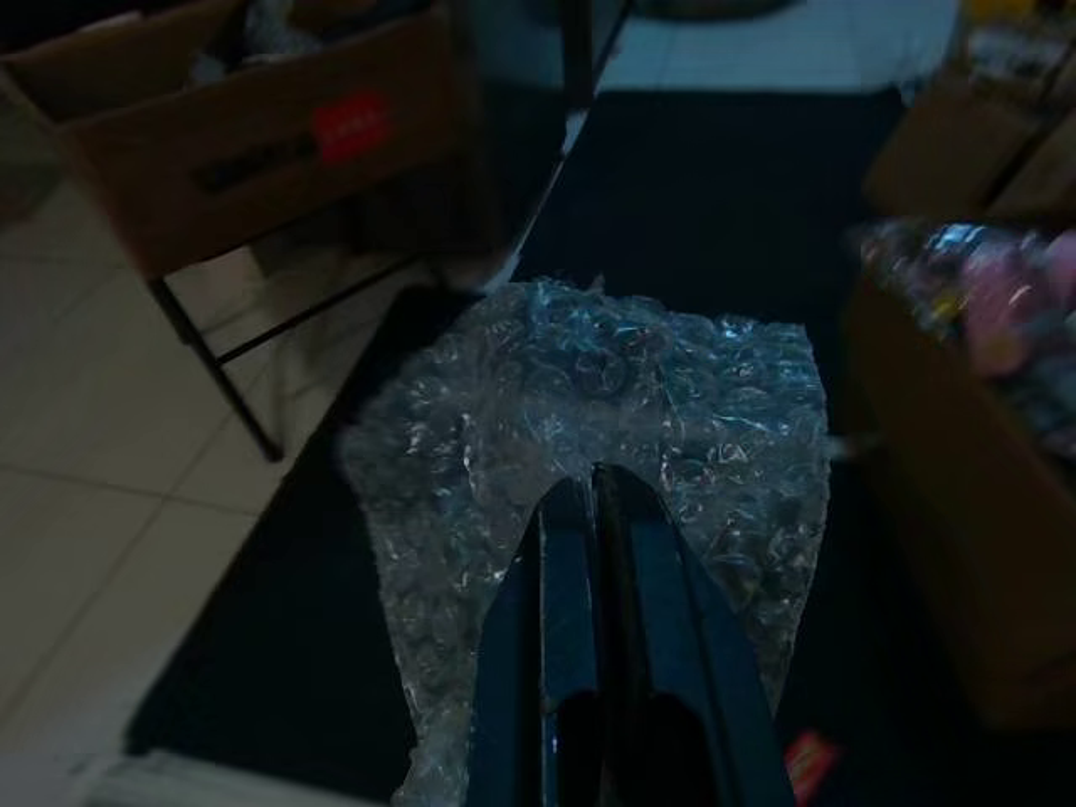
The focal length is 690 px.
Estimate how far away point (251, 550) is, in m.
1.016
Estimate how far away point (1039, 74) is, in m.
1.057
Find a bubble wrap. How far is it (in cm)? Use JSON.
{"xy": [555, 379], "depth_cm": 13.5}
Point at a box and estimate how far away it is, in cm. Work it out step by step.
Position in the image: (232, 126)
Edge pixels: (78, 167), (450, 52)
Apparent size = √((450 - 78)² + (167 - 52)²) = 389 px
Real size ≈ 46.2 cm
Depth = focal length × real size / apparent size = 690 × 46.2 / 389 = 81.9 cm
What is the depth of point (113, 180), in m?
0.773
